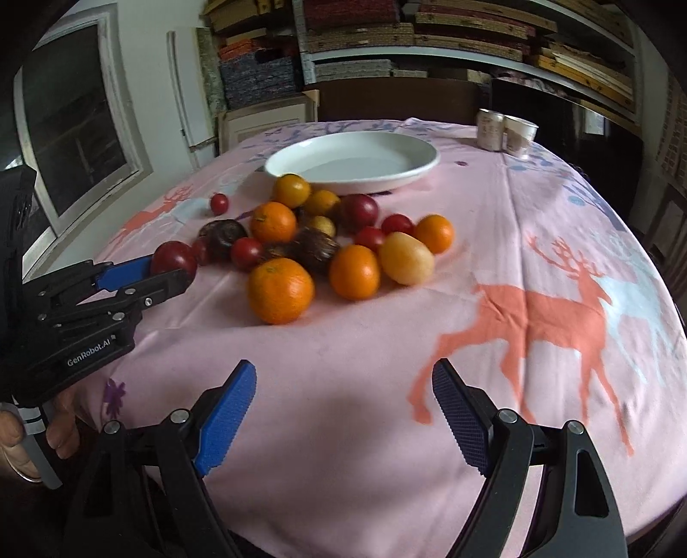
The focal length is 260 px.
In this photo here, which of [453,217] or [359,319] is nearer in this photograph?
[359,319]

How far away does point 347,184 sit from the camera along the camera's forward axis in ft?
0.869

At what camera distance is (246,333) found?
17.0 centimetres

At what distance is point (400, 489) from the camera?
0.093 metres

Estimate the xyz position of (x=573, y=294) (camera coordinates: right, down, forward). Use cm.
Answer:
(20.2, 0.1, 17.0)

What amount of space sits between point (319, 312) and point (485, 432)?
13.9 cm

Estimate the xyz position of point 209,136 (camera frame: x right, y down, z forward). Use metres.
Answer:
(-0.848, -0.974, 1.276)

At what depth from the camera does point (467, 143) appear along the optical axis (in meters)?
0.474

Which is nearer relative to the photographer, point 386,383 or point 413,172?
point 386,383

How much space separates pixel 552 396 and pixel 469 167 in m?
0.380

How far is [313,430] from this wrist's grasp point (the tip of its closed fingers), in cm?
3.9

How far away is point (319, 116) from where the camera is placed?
116.8 centimetres

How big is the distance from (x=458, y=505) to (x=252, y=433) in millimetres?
110

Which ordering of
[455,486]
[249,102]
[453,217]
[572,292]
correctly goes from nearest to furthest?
[455,486], [572,292], [453,217], [249,102]

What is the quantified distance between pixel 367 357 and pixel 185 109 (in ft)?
5.496

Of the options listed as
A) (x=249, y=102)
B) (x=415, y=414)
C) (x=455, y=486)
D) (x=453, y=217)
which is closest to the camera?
(x=455, y=486)

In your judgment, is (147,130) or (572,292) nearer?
(572,292)

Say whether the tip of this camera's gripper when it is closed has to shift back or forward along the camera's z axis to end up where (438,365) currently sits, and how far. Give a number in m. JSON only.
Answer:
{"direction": "back", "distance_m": 0.025}

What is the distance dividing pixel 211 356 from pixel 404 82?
1.361 meters

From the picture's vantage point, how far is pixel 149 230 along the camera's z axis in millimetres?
328

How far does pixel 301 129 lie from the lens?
64.1cm

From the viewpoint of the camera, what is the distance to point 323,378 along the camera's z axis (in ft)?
0.477

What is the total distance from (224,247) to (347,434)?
0.196m

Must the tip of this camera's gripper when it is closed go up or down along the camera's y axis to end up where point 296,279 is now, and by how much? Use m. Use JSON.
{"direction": "up", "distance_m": 0.045}

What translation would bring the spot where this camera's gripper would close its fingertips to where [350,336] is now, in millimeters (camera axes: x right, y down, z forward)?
(2, -9, 36)

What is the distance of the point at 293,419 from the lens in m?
0.127

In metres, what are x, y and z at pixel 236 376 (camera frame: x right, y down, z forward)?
(-0.043, 0.033, 0.095)
